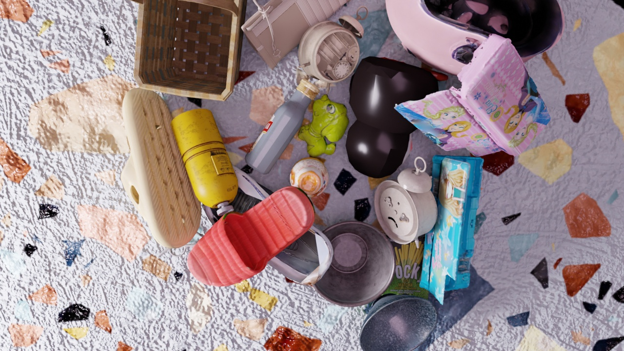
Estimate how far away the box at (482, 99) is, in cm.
61.8
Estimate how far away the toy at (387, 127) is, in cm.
69.2
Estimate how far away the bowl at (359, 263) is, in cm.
75.7
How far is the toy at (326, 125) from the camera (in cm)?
74.3
